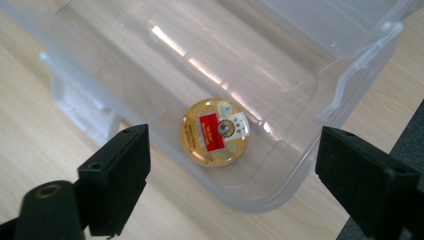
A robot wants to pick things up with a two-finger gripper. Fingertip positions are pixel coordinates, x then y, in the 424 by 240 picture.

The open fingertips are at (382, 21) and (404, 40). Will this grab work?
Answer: No

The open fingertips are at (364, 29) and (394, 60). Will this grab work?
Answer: Yes

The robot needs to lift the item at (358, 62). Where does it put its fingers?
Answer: [[353, 50], [375, 70]]

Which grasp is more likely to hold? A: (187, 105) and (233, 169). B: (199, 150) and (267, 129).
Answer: A

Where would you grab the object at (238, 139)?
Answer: [[176, 128], [250, 139]]

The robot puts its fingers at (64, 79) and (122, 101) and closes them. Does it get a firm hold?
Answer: No

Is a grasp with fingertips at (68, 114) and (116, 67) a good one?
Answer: Yes

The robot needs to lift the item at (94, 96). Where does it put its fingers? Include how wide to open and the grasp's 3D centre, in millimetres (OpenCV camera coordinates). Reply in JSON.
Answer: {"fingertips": [[78, 53], [117, 140]], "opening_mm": 83, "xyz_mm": [-92, -20, 174]}

